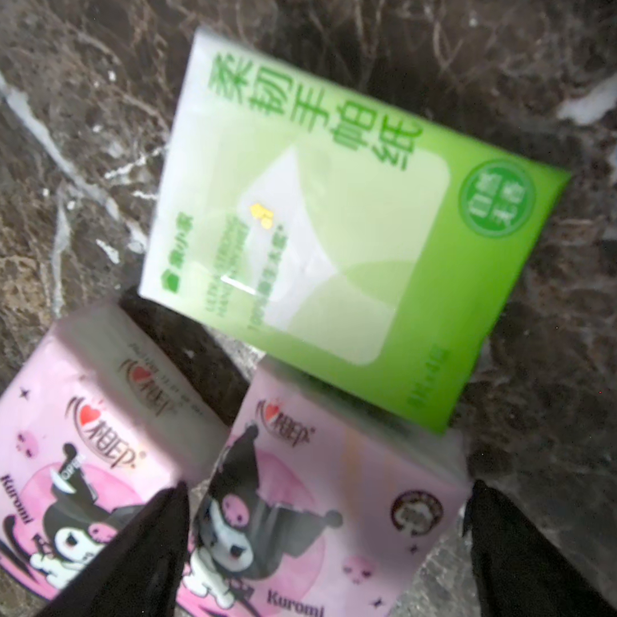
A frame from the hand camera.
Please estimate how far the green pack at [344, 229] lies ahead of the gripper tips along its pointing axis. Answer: 0.006 m.
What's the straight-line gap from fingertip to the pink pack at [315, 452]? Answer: 0.020 m.
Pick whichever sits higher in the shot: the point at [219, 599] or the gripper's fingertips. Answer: The gripper's fingertips.
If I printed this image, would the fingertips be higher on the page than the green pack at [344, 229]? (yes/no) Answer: No.
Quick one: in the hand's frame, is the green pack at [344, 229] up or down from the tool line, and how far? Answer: 0.064 m up.
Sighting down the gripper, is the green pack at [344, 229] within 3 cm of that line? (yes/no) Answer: No.
